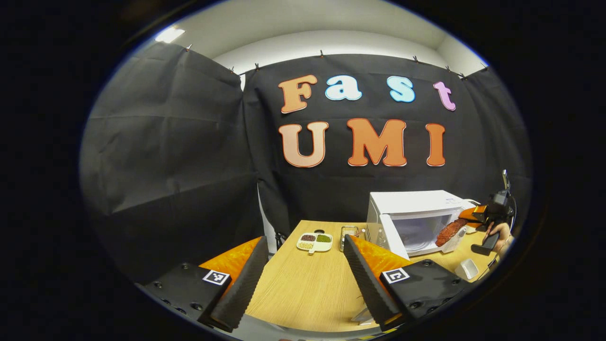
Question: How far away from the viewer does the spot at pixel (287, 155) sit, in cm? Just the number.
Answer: 100.1

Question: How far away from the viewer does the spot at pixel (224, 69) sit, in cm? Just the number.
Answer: 80.0

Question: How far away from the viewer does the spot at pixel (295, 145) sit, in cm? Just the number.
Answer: 96.3

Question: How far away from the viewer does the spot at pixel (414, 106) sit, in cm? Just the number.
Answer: 68.6

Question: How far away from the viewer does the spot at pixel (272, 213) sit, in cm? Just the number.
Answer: 115.4

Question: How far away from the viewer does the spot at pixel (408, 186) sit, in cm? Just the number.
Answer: 77.5

